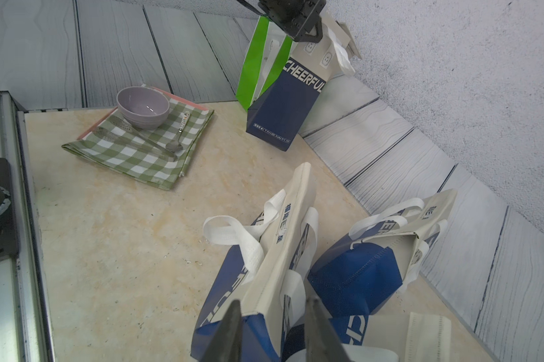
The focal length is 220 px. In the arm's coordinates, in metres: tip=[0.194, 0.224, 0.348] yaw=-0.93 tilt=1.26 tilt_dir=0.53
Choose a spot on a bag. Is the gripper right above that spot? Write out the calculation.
Bag: pixel (371, 264)
Spot straight below the gripper: below the picture
Gap right in the picture ≈ 0.220 m
Gap up in the picture ≈ 0.126 m
Picture right, in the arm's axes = (cos(yaw), sin(yaw)) = (cos(-0.93), sin(-0.93)) = (0.598, -0.802)
Picture up, in the arm's axes = (-sin(yaw), cos(yaw)) = (0.802, 0.598)
Move = gap right · picture right + gap up · picture up = 0.220 · (0.598, -0.802) + 0.126 · (0.802, 0.598) = (0.233, -0.101) m
Target = tip + move = (0.194, 0.224) + (0.233, -0.101) = (0.427, 0.123) m
Length of the move = √(0.233² + (-0.101)²) = 0.254 m
Lined up (within 0.02 m)? 0.254 ≥ 0.02, so no
